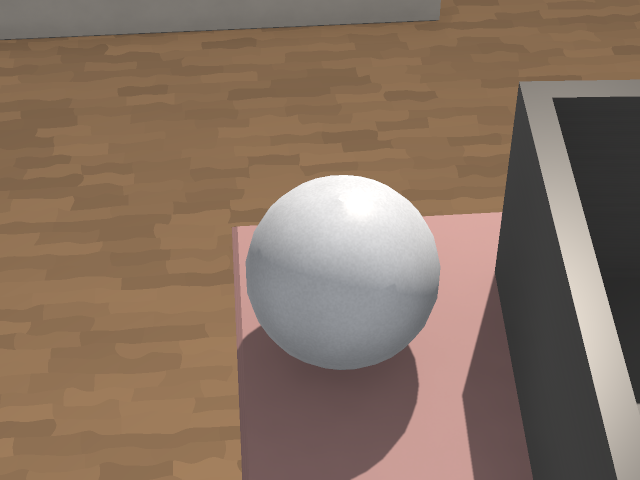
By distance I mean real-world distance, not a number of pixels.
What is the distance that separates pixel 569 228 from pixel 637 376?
0.08 metres

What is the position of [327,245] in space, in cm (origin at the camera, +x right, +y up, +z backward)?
(0.2, -0.1, -33.7)

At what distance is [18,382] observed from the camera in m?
1.41

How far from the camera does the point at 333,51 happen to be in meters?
1.91

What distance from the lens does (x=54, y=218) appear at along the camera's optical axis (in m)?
1.62

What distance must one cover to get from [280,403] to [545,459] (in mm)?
81

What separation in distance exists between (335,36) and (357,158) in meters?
0.31

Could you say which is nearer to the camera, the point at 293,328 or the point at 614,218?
the point at 293,328

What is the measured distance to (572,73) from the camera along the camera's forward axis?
1863 mm

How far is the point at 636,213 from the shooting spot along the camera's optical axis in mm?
378

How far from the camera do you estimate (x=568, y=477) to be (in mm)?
298

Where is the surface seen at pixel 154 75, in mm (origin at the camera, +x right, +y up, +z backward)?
(-247, 246, -1860)

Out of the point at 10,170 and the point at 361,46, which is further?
the point at 361,46

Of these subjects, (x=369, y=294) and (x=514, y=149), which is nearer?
(x=369, y=294)

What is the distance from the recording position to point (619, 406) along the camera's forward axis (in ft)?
0.87

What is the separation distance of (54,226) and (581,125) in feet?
4.33

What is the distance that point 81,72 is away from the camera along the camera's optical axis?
186.6 centimetres

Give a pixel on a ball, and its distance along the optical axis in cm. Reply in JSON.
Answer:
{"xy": [342, 272], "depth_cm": 33.5}
